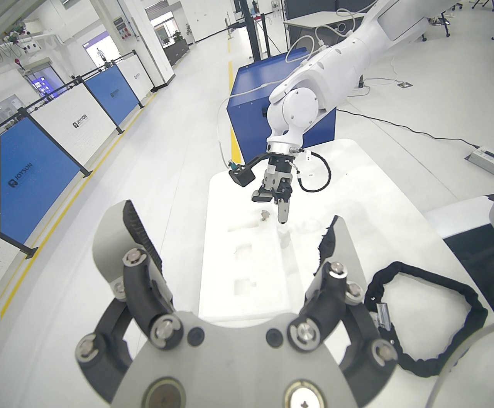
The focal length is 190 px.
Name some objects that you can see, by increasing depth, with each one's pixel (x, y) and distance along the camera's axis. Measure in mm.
1. small gray metal part: [383, 318], 315 mm
2. white desk: [256, 267], 454 mm
3. blue metal cabinet: [251, 129], 767 mm
4. white desk: [311, 21], 1995 mm
5. white partition panel: [75, 119], 2930 mm
6. blue partition panel: [109, 87], 3773 mm
7. white partition panel: [131, 67], 4608 mm

